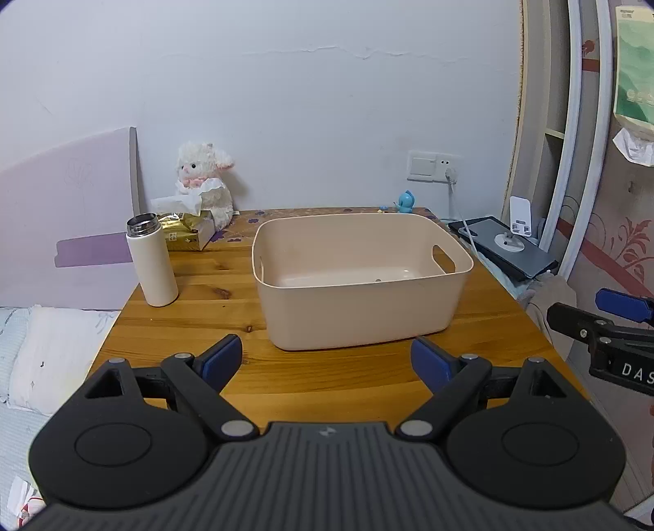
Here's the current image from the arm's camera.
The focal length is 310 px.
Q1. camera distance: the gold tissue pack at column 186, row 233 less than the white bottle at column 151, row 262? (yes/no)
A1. No

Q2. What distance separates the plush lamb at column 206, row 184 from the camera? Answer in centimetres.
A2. 67.2 cm from the camera.

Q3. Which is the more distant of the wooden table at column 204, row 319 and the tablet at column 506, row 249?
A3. The tablet is deeper.

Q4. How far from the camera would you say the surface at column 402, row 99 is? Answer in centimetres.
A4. 73.0 cm.

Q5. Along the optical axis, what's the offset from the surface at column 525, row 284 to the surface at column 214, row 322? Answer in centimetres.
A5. Roughly -23.3 cm.

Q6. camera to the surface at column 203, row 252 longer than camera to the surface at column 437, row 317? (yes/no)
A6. Yes

